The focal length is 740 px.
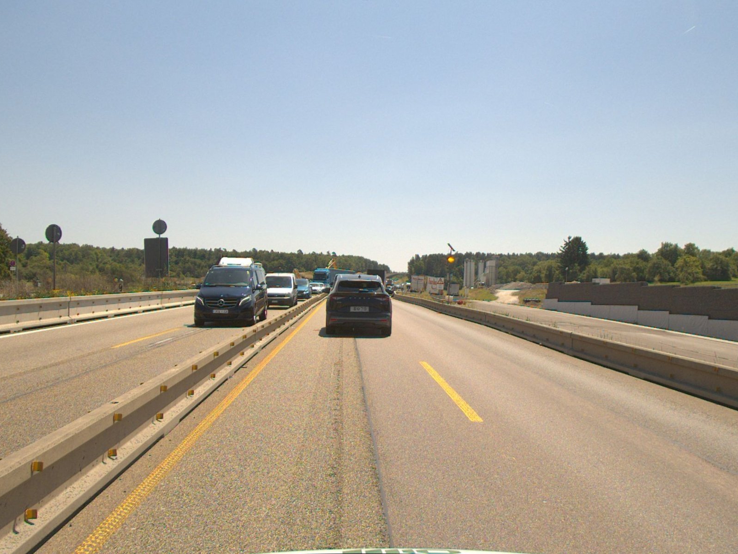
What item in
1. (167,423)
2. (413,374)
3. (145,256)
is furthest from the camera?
(145,256)

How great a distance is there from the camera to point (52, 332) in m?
20.1

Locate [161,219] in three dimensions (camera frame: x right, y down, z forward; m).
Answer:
(-11.05, -2.88, 39.49)

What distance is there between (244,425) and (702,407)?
20.0 feet

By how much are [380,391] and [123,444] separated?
4.67 m

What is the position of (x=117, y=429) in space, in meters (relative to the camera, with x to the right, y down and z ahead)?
(-1.95, 1.13, 5.77)

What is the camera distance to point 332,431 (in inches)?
294

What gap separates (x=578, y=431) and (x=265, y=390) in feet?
13.9

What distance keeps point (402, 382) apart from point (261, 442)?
4381 mm

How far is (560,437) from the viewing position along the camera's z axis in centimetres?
743

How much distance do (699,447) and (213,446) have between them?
15.2 ft

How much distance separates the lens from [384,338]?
19.5 m

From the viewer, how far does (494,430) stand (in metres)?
7.67

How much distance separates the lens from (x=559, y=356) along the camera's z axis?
16.5 metres

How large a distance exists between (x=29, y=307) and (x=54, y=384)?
11.3 m

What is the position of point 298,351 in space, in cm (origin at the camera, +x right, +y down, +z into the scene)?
(-148, 148, 1558)

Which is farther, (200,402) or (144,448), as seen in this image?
(200,402)

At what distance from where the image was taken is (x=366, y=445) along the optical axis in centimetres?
692

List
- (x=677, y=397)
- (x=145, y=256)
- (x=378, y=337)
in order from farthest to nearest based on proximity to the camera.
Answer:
1. (x=145, y=256)
2. (x=378, y=337)
3. (x=677, y=397)

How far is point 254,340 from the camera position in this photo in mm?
14998

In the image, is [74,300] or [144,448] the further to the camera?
[74,300]

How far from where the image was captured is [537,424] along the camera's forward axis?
8.13 m
